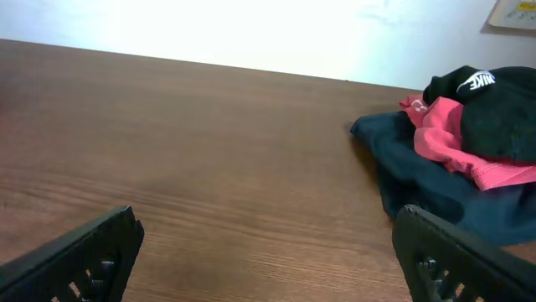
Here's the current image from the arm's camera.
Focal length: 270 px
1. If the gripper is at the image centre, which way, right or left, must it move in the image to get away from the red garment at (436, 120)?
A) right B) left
B
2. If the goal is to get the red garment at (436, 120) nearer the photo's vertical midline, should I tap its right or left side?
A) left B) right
B
